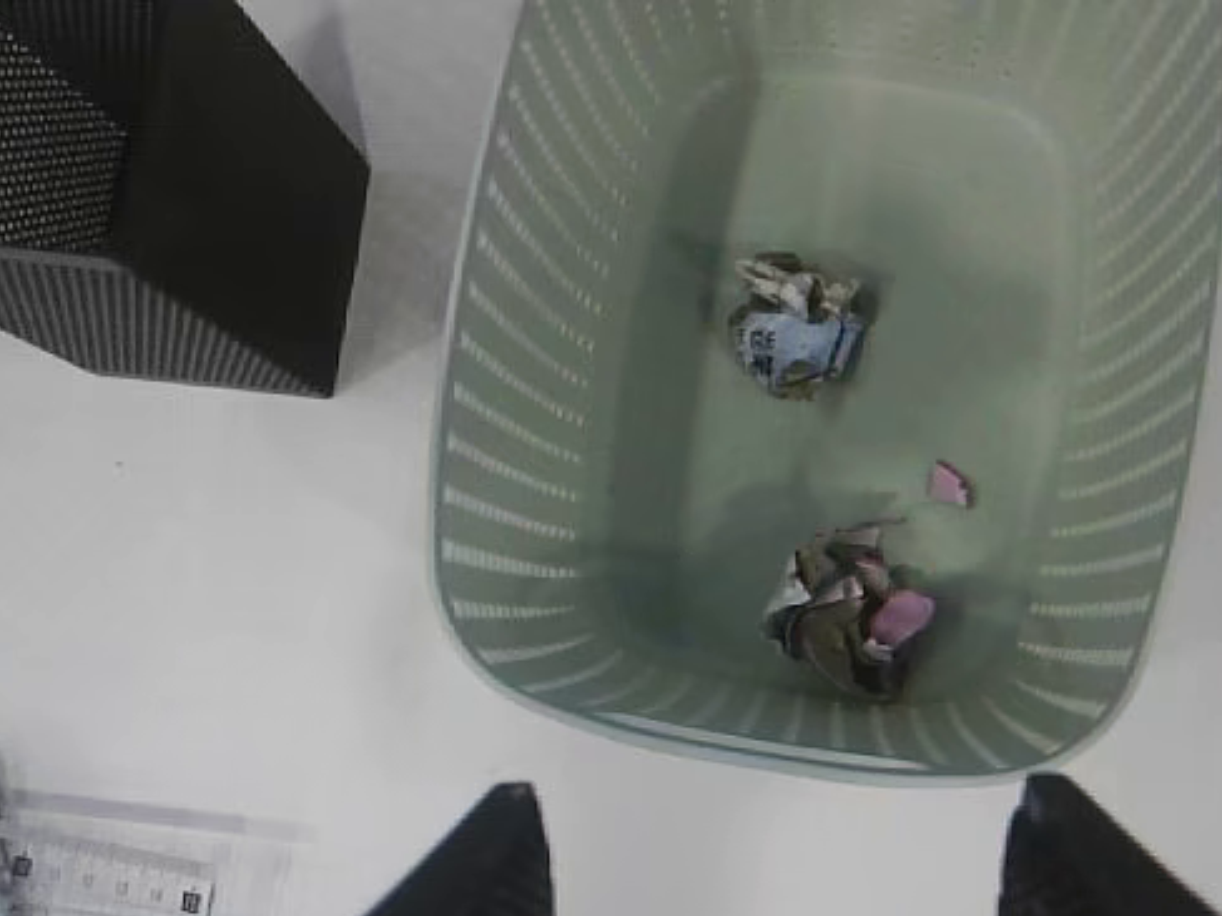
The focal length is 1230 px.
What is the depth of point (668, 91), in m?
0.348
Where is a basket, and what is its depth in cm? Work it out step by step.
Position in the image: (490, 405)
Opposite edges: (448, 330), (1200, 405)
Apparent span = sqrt((1200 - 448)^2 + (405 - 330)^2) = 756 px
True span ≈ 15.7 cm
Depth = focal length * true span / apparent span = 1230 * 15.7 / 756 = 25.5 cm
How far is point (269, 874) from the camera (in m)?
0.335
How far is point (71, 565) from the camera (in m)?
0.349
